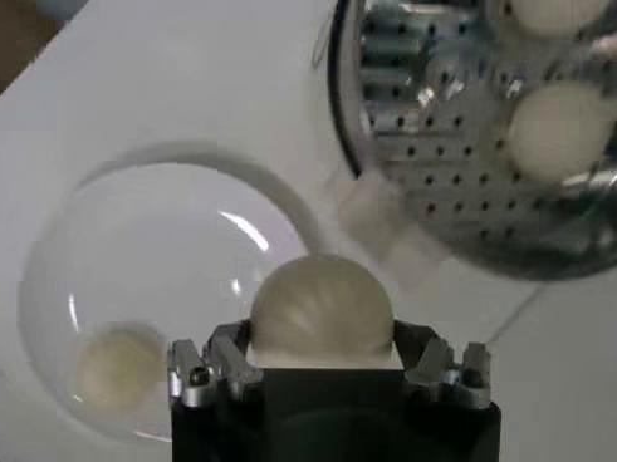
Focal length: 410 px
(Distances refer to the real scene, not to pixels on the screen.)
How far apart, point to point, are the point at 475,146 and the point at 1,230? 47.0 cm
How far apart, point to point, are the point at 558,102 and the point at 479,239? 11.9 cm
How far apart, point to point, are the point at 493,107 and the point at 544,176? 6.9 cm
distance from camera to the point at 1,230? 42.1 cm
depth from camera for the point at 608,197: 34.8 cm
